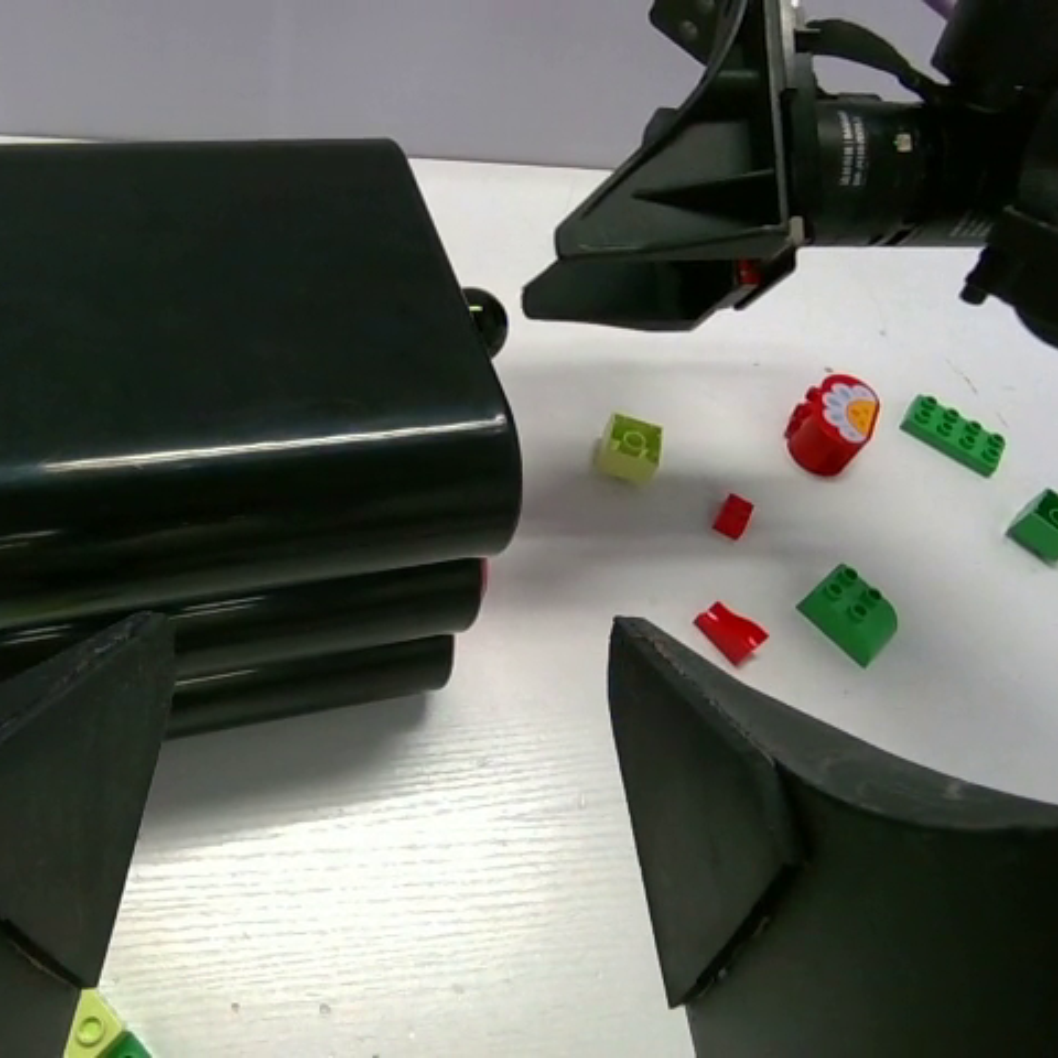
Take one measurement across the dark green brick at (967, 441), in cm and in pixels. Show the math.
Real span ~ 6.7 cm
Opposite edges: (908, 409), (1001, 460)
Span in the image = sqrt((1001 - 908)**2 + (460 - 409)**2) = 106 px
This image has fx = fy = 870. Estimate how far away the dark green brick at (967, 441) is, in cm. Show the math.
Distance from the camera = focal length * real span / span in the image = 870 * 6.7 / 106 = 55.0 cm
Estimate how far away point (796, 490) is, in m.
0.533
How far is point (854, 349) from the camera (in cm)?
61.7
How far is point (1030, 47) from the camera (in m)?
0.301
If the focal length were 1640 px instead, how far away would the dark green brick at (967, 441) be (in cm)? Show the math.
Distance from the camera = focal length * real span / span in the image = 1640 * 6.7 / 106 = 103.7 cm
